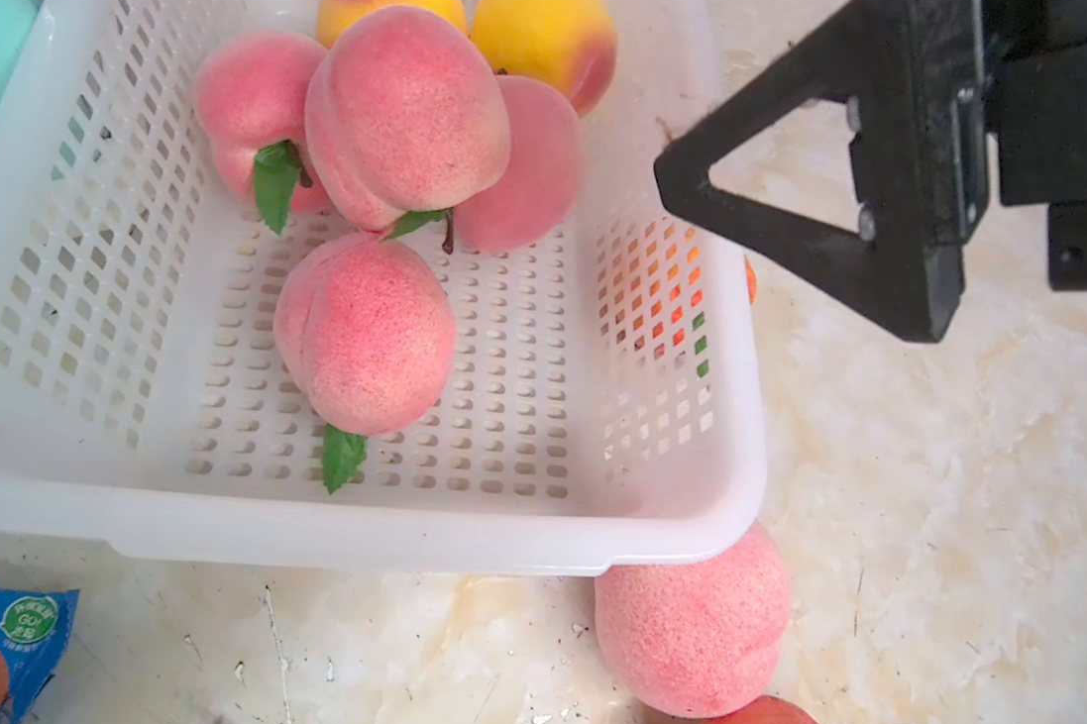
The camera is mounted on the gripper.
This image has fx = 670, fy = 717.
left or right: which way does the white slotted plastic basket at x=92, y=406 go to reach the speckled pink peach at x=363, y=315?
right
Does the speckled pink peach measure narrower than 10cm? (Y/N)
Y
